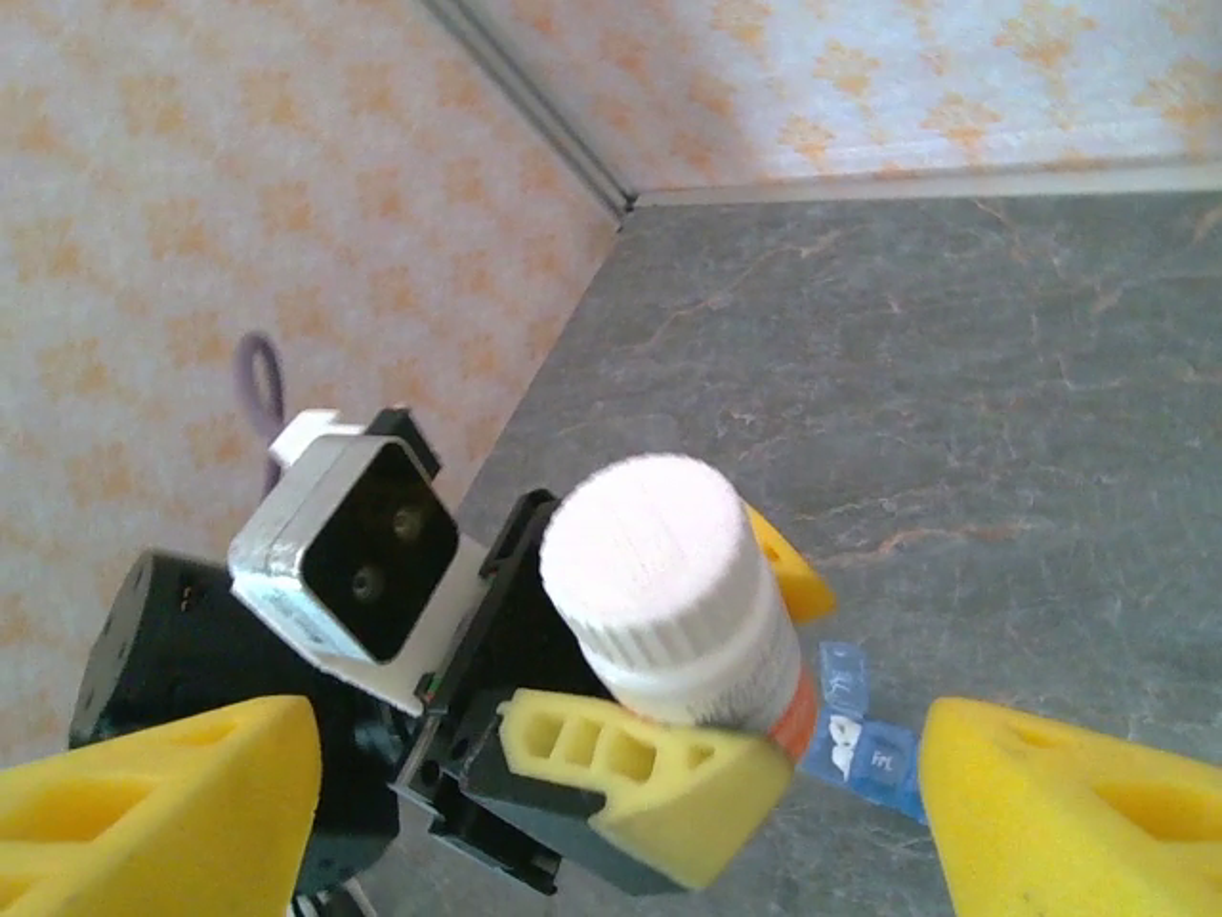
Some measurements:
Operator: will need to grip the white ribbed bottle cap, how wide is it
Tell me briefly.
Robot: Looks like 0.040m.
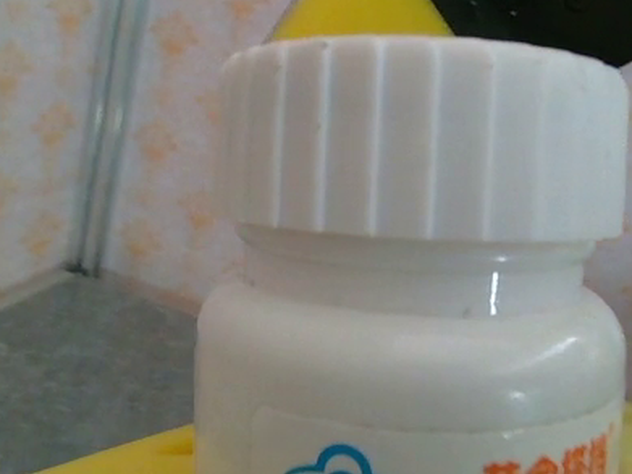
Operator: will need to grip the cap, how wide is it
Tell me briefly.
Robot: Looks like 0.015m.
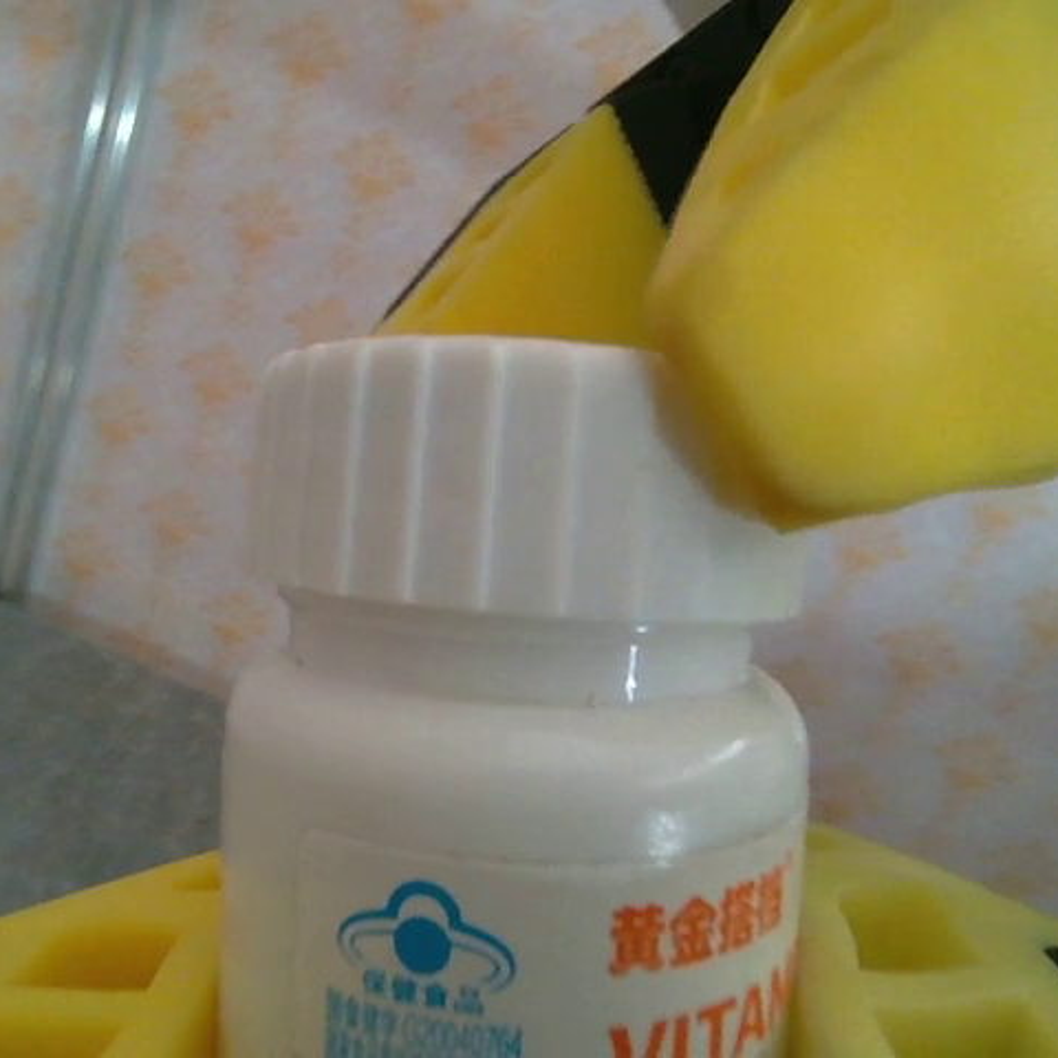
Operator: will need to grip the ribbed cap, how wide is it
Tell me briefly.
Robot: Looks like 0.017m.
